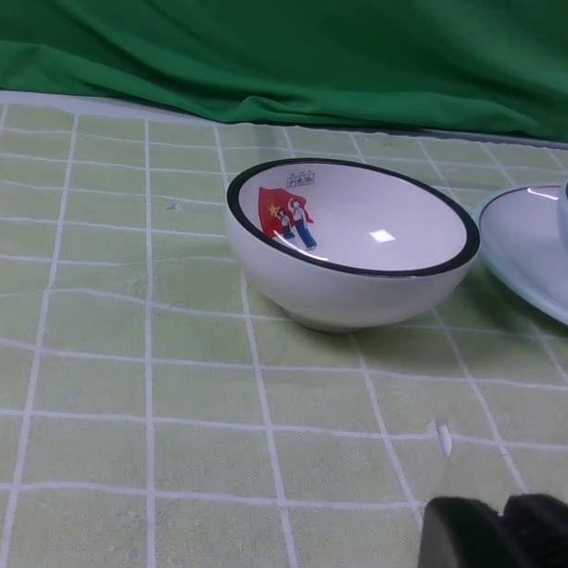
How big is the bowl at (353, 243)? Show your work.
Real span ~ 10.7 cm
Opposite edges: (230, 245), (479, 245)
Span in the image = 479 - 230 = 249 px
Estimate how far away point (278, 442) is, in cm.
32.8
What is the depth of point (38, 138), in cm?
54.4
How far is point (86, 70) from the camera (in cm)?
60.0
